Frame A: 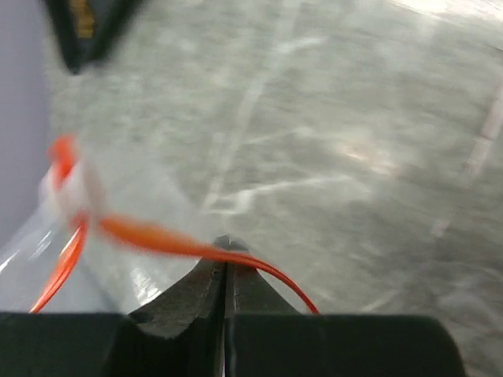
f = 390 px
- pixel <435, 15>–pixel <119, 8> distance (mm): 236
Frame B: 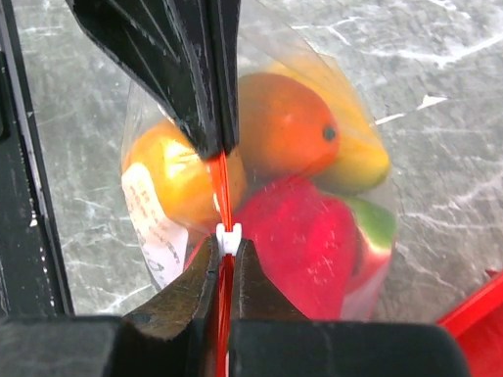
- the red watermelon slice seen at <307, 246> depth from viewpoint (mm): 168
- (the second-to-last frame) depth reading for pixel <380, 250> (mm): 186
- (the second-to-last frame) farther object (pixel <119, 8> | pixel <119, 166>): pixel <119, 166>
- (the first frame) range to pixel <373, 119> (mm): 176
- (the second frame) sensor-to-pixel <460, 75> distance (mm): 353
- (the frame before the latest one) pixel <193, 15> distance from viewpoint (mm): 254
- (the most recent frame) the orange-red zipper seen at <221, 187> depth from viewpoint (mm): 154
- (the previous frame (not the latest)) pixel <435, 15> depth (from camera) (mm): 148
